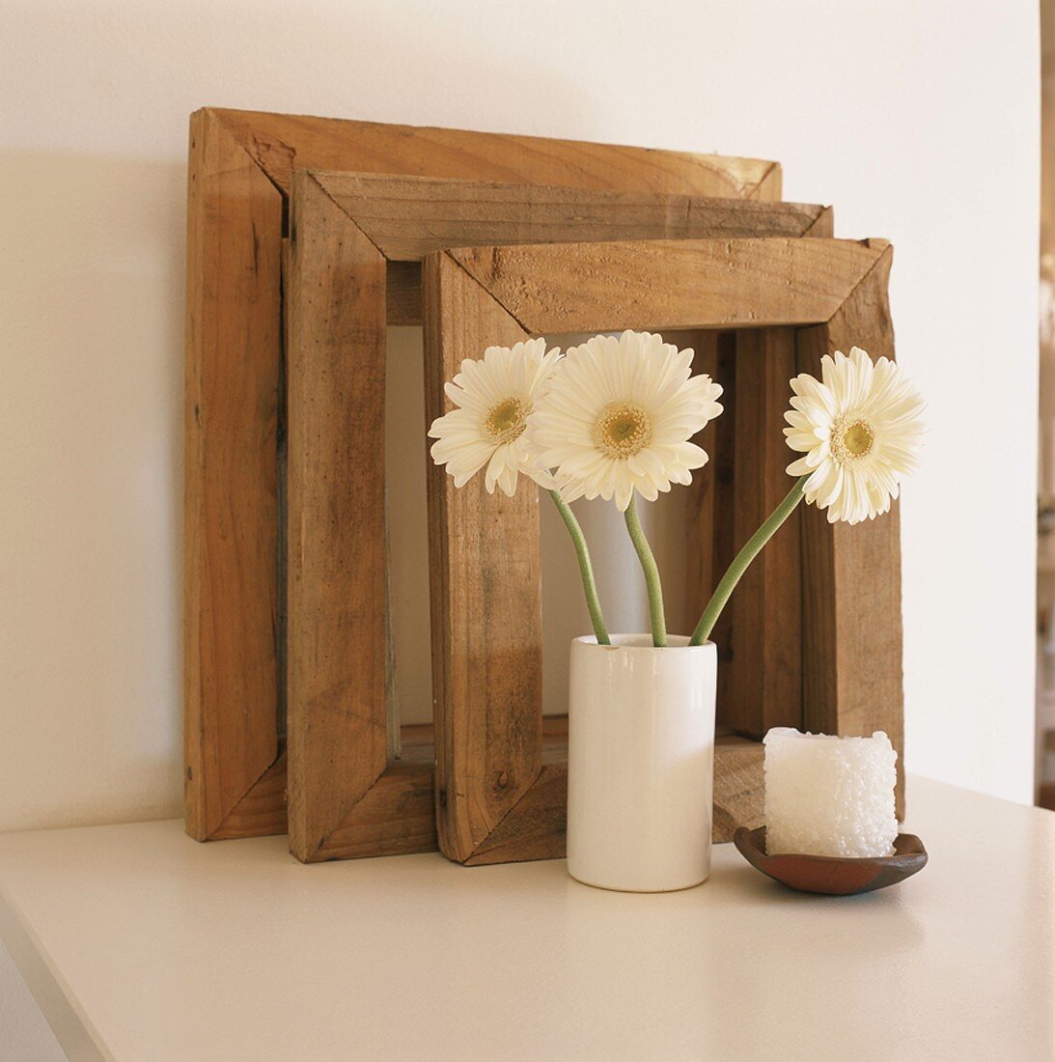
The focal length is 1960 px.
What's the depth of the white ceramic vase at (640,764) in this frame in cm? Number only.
106.3
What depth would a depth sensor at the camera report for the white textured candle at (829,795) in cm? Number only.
105.4
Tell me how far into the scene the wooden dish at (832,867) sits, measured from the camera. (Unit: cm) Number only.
103.9
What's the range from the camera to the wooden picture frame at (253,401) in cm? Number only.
117.3
